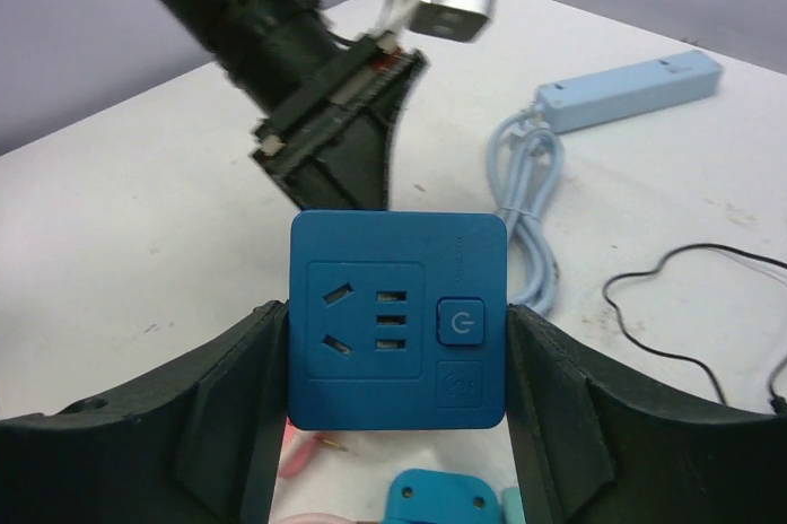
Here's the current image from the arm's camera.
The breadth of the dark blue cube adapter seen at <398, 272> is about 5.7 cm.
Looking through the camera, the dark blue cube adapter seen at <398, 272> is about 12.9 cm away.
